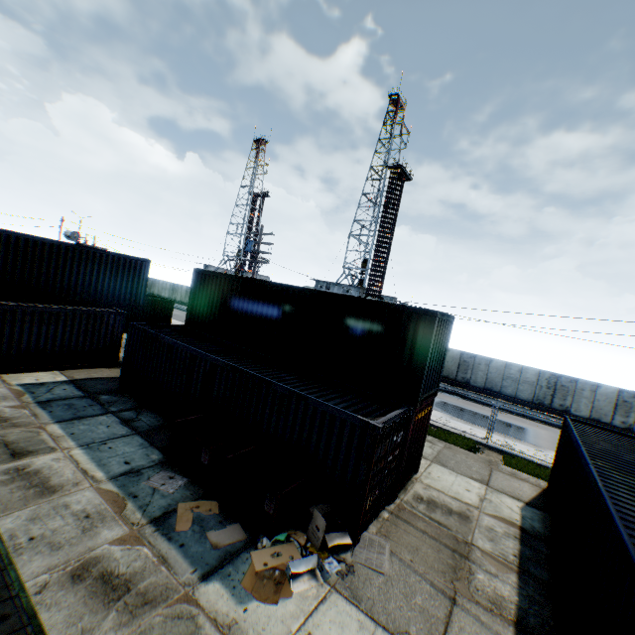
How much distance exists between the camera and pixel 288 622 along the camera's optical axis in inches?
220

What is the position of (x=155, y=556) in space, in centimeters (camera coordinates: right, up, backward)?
(-325, -479, -637)

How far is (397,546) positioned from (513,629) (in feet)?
8.35

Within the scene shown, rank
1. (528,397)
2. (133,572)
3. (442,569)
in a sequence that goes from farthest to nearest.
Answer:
(528,397)
(442,569)
(133,572)

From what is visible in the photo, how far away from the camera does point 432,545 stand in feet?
26.9

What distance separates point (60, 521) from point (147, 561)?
2.24 metres

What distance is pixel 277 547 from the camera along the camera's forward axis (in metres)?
7.18

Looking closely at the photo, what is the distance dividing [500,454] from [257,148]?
223 feet

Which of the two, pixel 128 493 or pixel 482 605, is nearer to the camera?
pixel 482 605

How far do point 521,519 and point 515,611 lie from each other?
4.19m

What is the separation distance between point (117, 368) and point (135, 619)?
1409 centimetres

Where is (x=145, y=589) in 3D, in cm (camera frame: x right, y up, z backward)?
(-308, -487, -567)

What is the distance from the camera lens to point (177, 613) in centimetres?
538

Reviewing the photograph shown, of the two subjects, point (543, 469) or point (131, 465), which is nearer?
point (131, 465)

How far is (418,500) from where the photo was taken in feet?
33.1

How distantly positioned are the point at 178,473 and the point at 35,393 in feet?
25.4

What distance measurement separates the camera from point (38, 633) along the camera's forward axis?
5.90 ft

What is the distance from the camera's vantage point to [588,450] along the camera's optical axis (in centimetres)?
909

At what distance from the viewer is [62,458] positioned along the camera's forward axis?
8.75 metres

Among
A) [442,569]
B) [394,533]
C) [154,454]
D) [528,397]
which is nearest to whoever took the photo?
[442,569]

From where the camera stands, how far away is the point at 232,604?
5707 millimetres

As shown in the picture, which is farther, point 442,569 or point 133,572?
point 442,569

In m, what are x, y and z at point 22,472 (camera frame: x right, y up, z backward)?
(-7.38, -3.88, -7.94)
